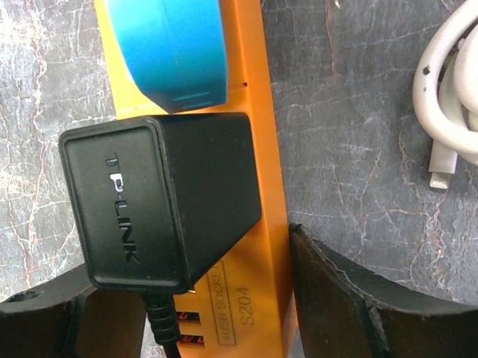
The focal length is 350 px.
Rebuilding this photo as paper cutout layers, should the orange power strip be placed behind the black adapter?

Yes

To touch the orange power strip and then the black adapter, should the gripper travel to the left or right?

Left

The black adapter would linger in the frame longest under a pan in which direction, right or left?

Left

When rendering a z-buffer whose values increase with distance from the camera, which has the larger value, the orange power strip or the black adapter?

The orange power strip

